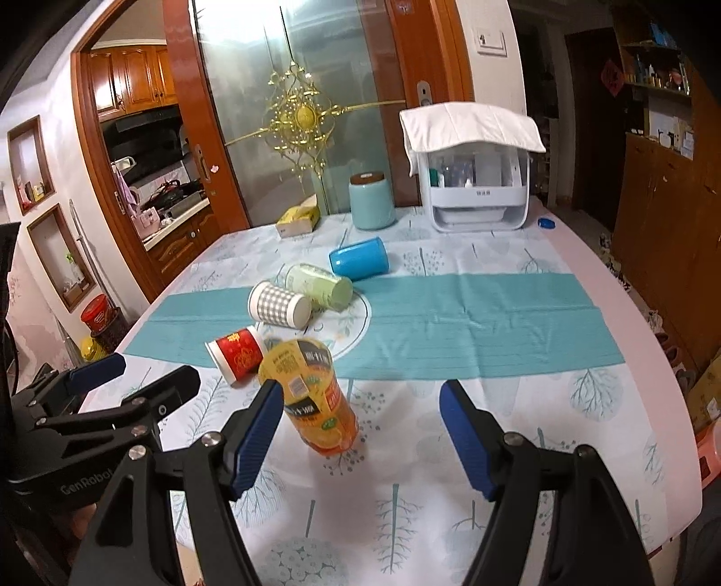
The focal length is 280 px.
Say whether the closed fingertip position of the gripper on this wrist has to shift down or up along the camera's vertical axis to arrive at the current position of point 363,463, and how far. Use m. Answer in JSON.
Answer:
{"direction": "down", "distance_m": 0.124}

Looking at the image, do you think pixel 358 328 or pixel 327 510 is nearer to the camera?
pixel 327 510

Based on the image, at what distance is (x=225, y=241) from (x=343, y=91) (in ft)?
2.08

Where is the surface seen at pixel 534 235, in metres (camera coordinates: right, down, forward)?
(0.415, -0.180, 0.550)

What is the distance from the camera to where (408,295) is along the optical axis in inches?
18.16

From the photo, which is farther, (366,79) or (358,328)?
(366,79)

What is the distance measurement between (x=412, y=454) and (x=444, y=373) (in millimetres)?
112

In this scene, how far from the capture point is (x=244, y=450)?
0.245ft

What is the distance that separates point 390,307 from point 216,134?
32.64 inches

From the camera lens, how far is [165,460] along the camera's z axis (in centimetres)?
6.5

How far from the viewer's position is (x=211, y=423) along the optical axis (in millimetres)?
319

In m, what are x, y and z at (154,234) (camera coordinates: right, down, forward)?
(-1.230, -0.453, 1.254)

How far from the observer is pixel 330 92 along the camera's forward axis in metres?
0.61

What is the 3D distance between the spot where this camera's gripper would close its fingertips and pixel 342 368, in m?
0.24

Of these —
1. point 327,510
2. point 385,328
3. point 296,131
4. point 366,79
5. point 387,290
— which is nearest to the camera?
point 327,510

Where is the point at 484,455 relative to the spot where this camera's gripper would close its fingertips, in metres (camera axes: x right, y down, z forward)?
(0.037, 0.009, -0.058)

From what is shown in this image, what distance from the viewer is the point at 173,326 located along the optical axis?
523 millimetres

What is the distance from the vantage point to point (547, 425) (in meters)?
0.24

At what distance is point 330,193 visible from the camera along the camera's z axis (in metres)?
0.83

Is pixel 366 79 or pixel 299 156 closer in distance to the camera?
pixel 366 79

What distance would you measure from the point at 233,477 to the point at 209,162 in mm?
1036

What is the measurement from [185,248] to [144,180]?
0.82m

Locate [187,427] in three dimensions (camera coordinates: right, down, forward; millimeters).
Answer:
(-253, 169, 315)

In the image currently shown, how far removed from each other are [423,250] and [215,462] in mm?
560

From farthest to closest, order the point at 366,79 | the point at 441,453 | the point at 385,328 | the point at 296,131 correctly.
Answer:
1. the point at 296,131
2. the point at 366,79
3. the point at 385,328
4. the point at 441,453

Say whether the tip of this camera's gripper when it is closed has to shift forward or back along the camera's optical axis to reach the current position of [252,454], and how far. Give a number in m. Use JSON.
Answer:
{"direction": "back", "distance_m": 0.049}

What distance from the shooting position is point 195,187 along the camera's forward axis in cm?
170.7
